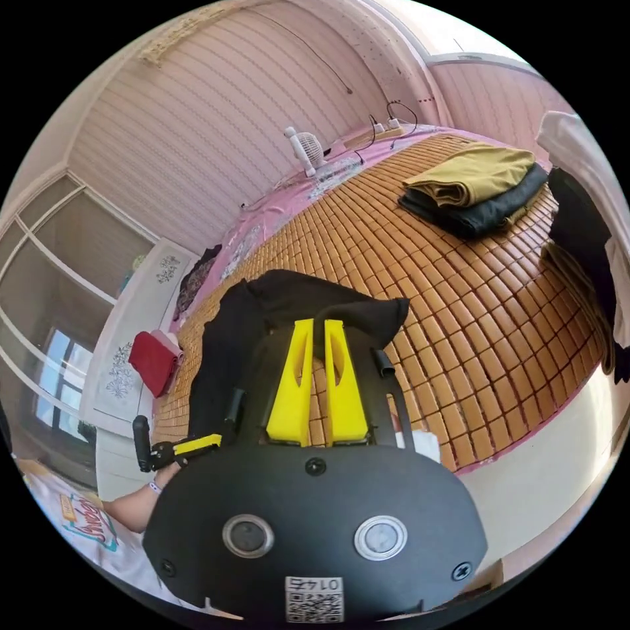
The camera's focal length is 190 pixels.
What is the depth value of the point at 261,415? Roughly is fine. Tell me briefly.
Along the camera's viewing axis, the point at 261,415 is 6 cm out.

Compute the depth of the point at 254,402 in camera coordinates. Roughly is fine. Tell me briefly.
Looking through the camera, the point at 254,402 is about 7 cm away.

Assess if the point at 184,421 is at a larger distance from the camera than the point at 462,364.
Yes

